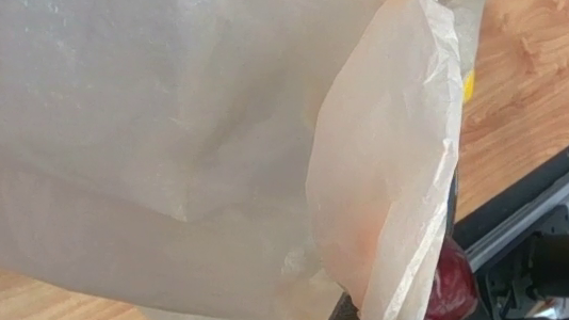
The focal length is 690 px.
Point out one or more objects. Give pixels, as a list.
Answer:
- film (90,60)

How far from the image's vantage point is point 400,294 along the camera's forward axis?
105 mm

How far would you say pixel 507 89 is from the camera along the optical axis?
0.67 metres

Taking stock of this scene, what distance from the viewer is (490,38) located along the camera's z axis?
649mm

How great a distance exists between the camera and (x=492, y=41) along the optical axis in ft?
2.14

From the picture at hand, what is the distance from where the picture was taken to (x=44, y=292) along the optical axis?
328 millimetres

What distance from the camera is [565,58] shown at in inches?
30.54
